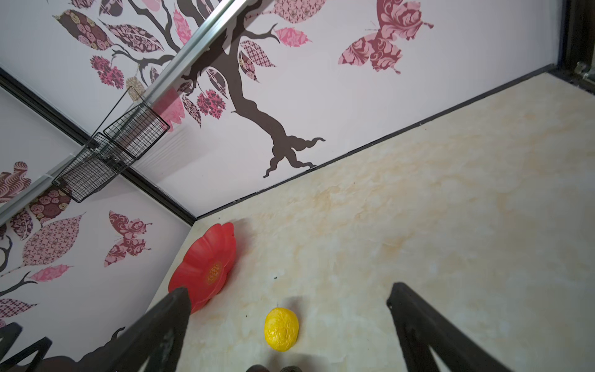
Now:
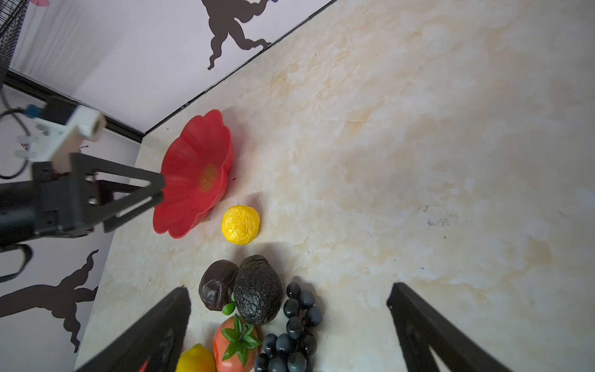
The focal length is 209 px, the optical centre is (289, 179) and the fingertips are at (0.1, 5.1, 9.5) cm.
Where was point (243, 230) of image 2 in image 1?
[284, 334]
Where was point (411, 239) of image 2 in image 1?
out of view
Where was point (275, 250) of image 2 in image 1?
[313, 365]
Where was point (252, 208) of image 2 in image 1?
[292, 313]
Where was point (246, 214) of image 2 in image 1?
[288, 317]
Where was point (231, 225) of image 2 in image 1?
[273, 327]
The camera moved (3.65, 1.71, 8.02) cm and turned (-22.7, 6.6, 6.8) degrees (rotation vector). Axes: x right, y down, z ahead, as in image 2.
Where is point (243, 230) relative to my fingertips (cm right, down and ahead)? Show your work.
Match in image 1: (284, 334)
Lens distortion: small
Corrected for the turn = (284, 334) rotated by (22.7, -6.6, -6.8) degrees = (273, 232)
Disparity in x = 273 - 243 = 30 px
Pixels from centre = 273 - 289 = -16 px
Depth = (focal length * move right - pixels from centre * move ahead) / disparity = (209 * 3.65 - (-16) * 8.02) / 30 = (762.85 - (-128.32)) / 30 = 891.17 / 30 = 29.7 cm
Right of the camera: about -6.7 cm
Down from the camera: about 6.8 cm
From the fingertips = (right, down, depth) - fingertips = (-6.7, 6.8, 29.7) - (0.1, 5.1, 9.5) = (-6.8, 1.7, 20.2) cm
Is that point where the fingertips would close? no
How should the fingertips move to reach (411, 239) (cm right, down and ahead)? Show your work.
Match in image 1: out of view, so can't triangulate
Depth: about 21.8 cm
Right of the camera: about 12.7 cm
Down from the camera: about 5.9 cm
From the fingertips = (right, down, depth) - fingertips = (12.7, 5.9, 21.8) - (0.1, 5.1, 9.5) = (12.6, 0.8, 12.3) cm
Is that point where the fingertips would close? no
